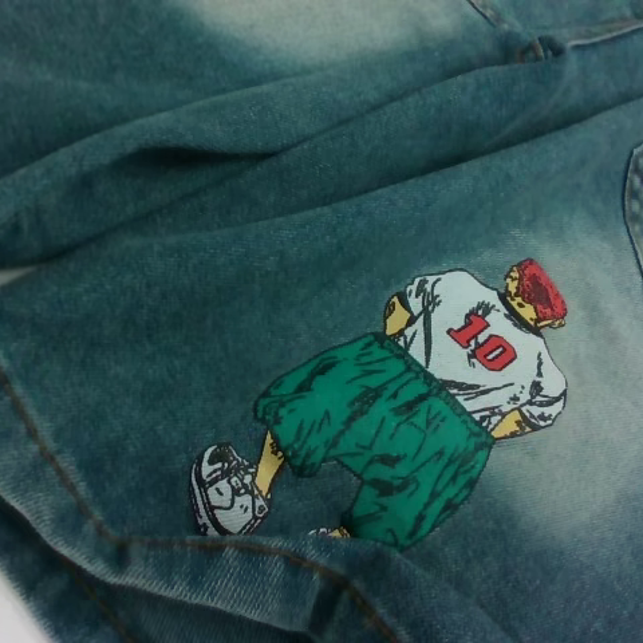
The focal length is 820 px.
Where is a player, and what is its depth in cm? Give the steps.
Pixel: (407, 405)
Edge pixels: (333, 347), (453, 511)
Size in the image = sqrt((453 - 333)^2 + (511 - 347)^2) = 203 px
Real size: about 5.8 cm
Distance from the camera = focal length * real size / size in the image = 820 * 5.8 / 203 = 23.4 cm
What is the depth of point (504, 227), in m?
0.287
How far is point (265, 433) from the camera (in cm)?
22.2
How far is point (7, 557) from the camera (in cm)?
18.6
